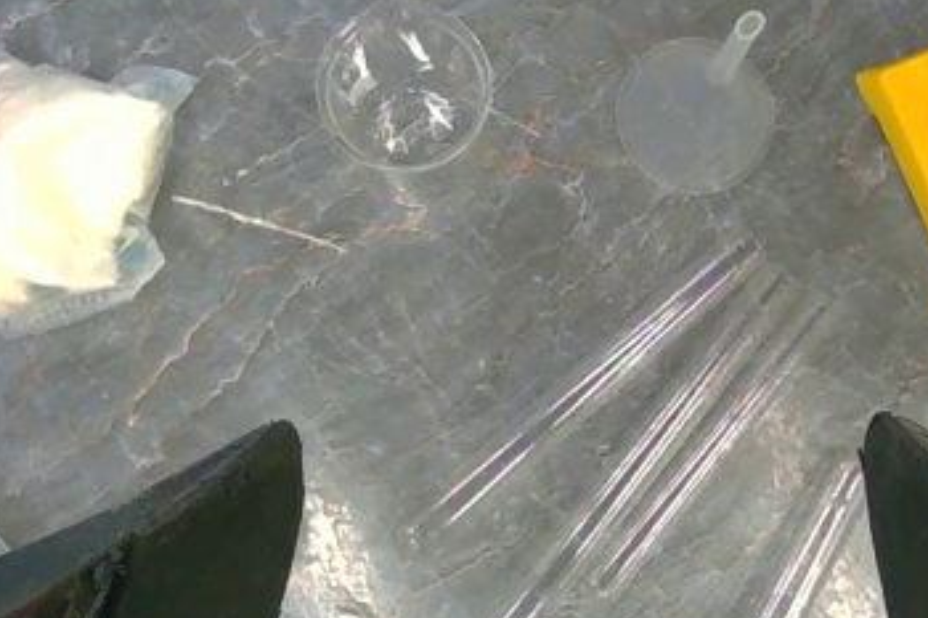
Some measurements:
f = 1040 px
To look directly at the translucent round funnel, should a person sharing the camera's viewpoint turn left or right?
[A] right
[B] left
A
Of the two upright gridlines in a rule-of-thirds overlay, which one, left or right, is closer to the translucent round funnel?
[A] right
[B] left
A
